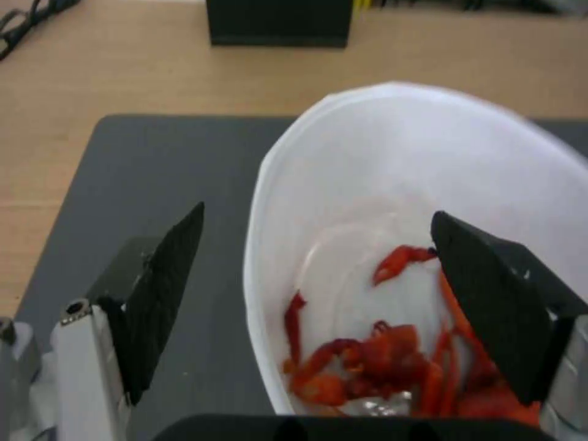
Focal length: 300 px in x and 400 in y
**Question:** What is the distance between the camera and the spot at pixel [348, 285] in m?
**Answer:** Around 0.230 meters.

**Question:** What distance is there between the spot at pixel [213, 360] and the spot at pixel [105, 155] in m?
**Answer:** Around 0.204 meters.

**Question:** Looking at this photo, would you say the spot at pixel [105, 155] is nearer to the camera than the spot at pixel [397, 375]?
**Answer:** No.

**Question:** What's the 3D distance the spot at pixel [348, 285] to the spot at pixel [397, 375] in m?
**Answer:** Around 0.063 meters.

